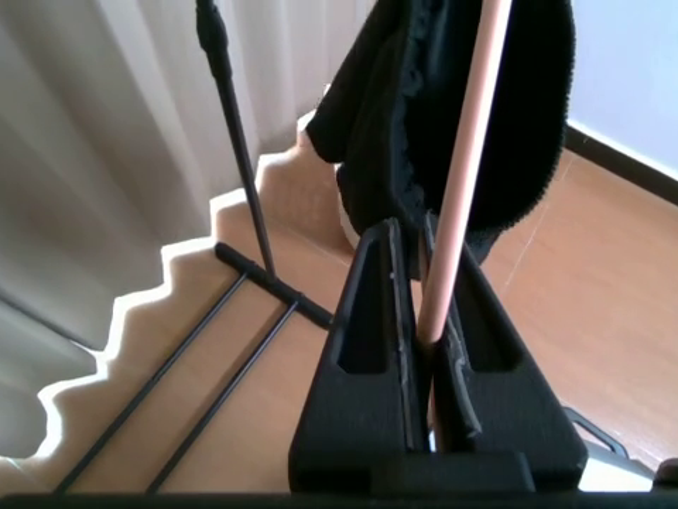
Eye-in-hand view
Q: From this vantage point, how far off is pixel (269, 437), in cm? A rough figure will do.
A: Approximately 112 cm
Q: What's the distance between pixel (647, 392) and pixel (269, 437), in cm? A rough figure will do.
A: Approximately 99 cm
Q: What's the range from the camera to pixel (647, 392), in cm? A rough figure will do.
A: Approximately 116 cm
